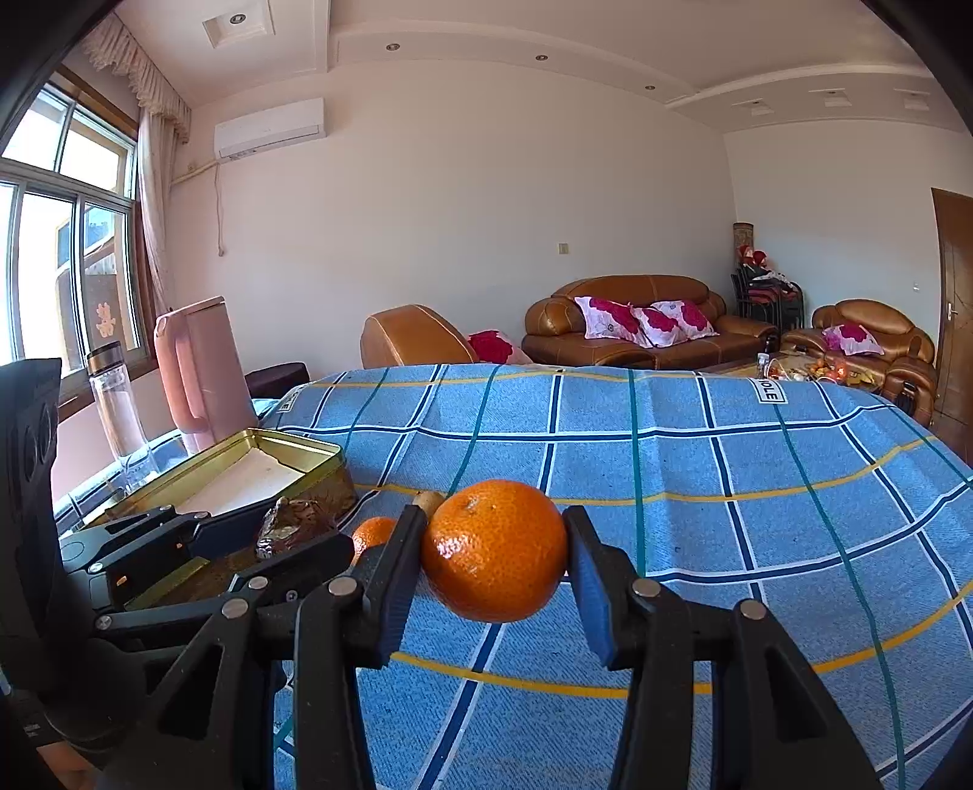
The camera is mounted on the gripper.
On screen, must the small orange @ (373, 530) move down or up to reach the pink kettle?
Up.
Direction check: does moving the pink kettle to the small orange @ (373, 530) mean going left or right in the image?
Right.
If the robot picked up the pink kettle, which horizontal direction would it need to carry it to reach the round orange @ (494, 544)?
Right.
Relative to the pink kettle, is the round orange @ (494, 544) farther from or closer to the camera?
Closer.
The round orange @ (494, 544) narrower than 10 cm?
Yep.
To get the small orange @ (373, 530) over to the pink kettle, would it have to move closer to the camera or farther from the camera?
Farther.
